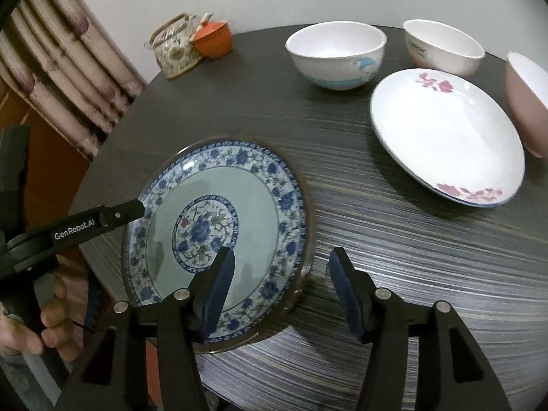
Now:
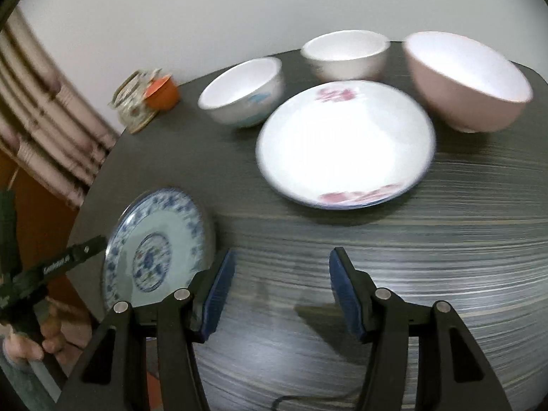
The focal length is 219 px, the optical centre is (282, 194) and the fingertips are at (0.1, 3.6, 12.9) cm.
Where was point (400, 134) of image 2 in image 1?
[494, 142]
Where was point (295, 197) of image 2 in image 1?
[419, 179]
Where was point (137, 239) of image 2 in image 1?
[181, 201]
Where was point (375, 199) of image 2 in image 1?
[486, 202]
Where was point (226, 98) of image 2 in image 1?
[323, 52]
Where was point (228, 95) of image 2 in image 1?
[325, 49]
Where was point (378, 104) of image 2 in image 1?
[474, 107]
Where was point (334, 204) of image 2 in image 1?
[452, 196]
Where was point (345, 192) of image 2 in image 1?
[454, 186]
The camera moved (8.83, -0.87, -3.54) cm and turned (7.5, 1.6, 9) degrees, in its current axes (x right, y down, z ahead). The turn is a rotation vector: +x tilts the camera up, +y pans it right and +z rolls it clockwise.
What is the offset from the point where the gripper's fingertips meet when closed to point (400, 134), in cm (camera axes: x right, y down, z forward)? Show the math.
Same point in image 1: (494, 142)
Lens distortion: too large to triangulate
Depth ≈ 19.2 cm
Right of the camera ≈ 11.9 cm
Down from the camera ≈ -6.1 cm
From the fingertips = (right, down, depth) - fingertips = (11.9, -6.1, 19.2) - (0.1, 3.6, 12.9) = (11.8, -9.7, 6.3) cm
Is that point where the fingertips would close? no
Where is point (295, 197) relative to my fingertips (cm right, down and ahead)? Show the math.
Same point in image 1: (419, 179)
Lens distortion: too large to triangulate
Depth ≈ 17.4 cm
Right of the camera = (x - centre x) · depth / focal length = (295 - 282) · 17.4 / 219 = 1.0 cm
Down from the camera = (y - centre y) · depth / focal length = (197 - 194) · 17.4 / 219 = 0.2 cm
From the fingertips = (right, down, depth) - fingertips = (1.0, 0.2, 17.4) - (0.1, 3.6, 12.9) = (0.9, -3.4, 4.5) cm
Is that point where the fingertips would close? no
